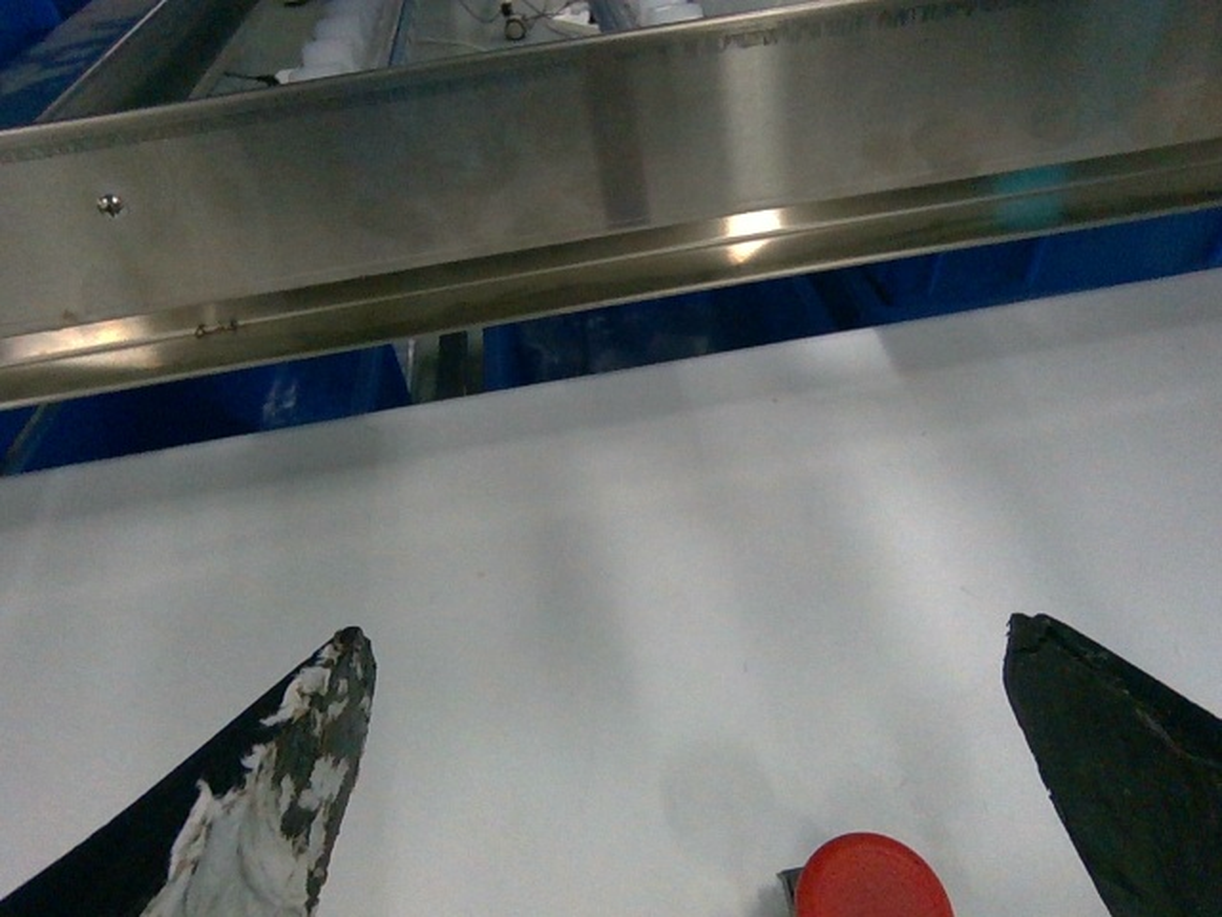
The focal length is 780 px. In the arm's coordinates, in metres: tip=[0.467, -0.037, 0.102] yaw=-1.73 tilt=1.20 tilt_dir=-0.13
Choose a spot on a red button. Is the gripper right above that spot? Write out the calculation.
Red button: pixel (863, 874)
Where the gripper would land: (699, 901)
Gap right in the picture ~ 0.039 m
Gap up in the picture ~ -0.006 m (measured in the arm's xy plane; from this camera angle, the point appears above the landing spot)
Picture right, in the arm's axes = (cos(yaw), sin(yaw)) = (cos(-1.73), sin(-1.73)) = (-0.159, -0.987)
Picture up, in the arm's axes = (-sin(yaw), cos(yaw)) = (0.987, -0.159)
Move = gap right * picture right + gap up * picture up = 0.039 * (-0.159, -0.987) + (-0.006) * (0.987, -0.159) = (-0.012, -0.038) m
Target = tip + move = (0.467, -0.037) + (-0.012, -0.038) = (0.455, -0.075) m
Length of the move = sqrt((-0.012)**2 + (-0.038)**2) = 0.040 m
Lined up (within 0.02 m)? 0.040 >= 0.02, so no
